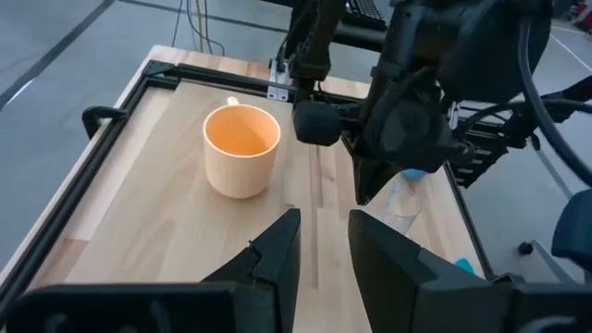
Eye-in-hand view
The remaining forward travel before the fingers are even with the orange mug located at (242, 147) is 27.0 cm.
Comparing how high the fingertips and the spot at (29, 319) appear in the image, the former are higher.
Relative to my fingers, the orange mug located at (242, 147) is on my left.
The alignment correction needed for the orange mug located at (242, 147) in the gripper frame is 8.2 cm to the left and 4.8 cm down.
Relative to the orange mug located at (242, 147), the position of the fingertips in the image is lower.
